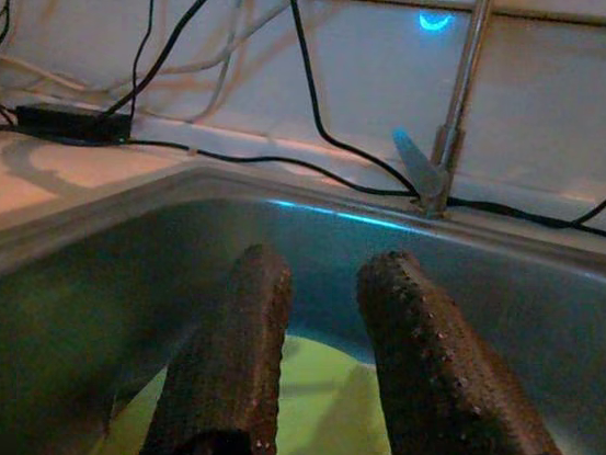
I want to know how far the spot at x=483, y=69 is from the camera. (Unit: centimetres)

44.1

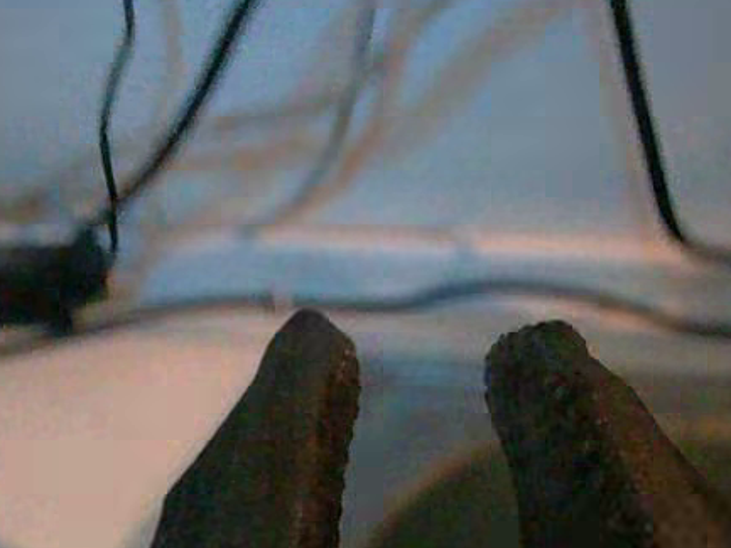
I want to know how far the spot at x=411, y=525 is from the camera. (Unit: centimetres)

22.2

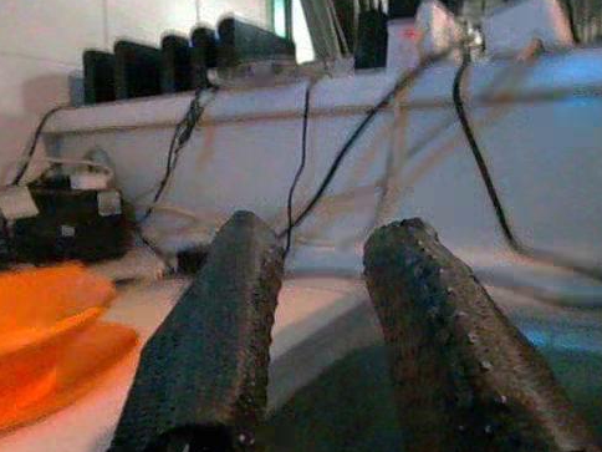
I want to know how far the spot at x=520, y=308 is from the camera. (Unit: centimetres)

46.1

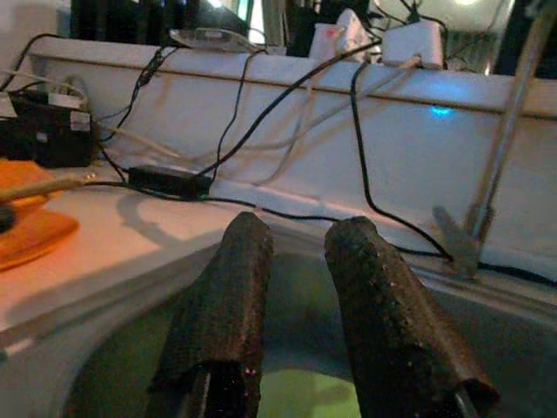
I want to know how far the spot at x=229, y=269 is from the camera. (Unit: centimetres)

7.2

